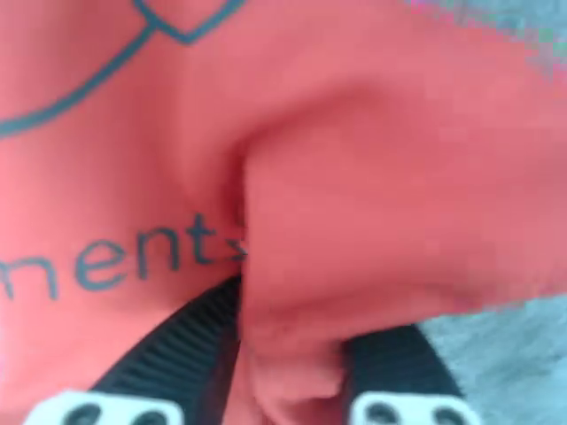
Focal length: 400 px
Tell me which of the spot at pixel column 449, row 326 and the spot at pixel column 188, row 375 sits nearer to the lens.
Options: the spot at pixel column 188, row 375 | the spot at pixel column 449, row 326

the spot at pixel column 188, row 375

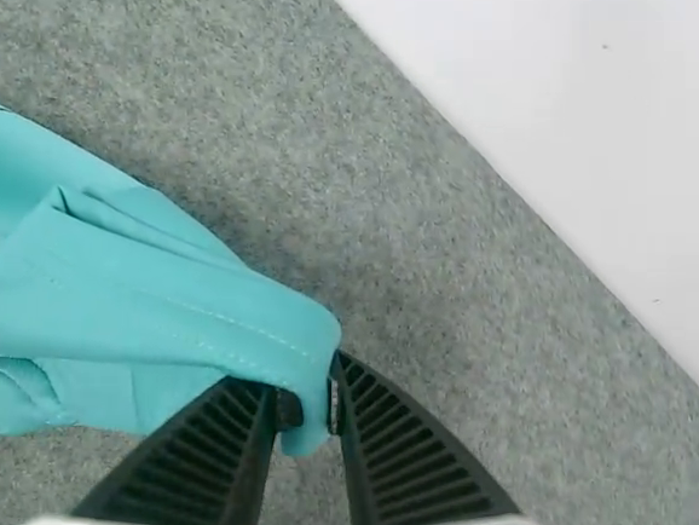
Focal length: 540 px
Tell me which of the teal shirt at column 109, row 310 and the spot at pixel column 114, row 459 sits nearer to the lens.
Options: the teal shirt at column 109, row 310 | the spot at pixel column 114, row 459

the teal shirt at column 109, row 310

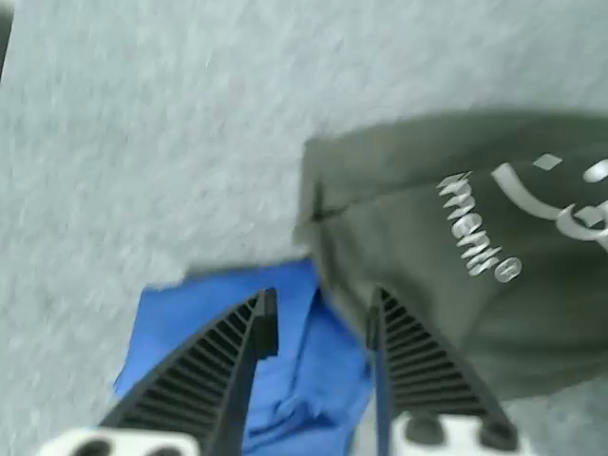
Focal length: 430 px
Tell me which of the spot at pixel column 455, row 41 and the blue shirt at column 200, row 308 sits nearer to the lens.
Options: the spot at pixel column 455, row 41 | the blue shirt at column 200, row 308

the blue shirt at column 200, row 308

